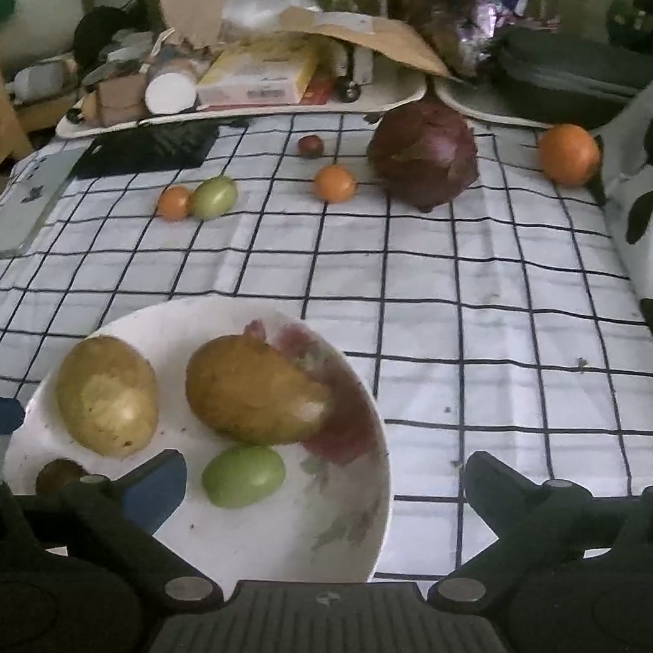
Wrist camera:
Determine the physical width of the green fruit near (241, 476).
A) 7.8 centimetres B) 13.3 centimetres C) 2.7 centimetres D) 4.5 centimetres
C)
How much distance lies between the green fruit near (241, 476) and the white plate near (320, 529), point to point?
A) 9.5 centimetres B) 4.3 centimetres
B)
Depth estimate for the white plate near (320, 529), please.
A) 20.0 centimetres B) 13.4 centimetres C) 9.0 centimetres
A)
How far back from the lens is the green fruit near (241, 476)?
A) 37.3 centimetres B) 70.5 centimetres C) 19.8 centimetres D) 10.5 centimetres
C)
